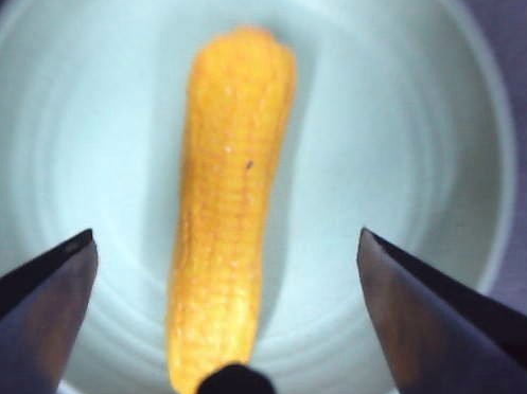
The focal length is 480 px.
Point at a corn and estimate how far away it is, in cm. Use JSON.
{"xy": [242, 81], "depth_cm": 16.2}
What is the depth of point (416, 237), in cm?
19.5
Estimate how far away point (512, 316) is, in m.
0.09
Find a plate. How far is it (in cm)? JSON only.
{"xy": [400, 149], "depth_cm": 19.7}
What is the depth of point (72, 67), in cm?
19.6
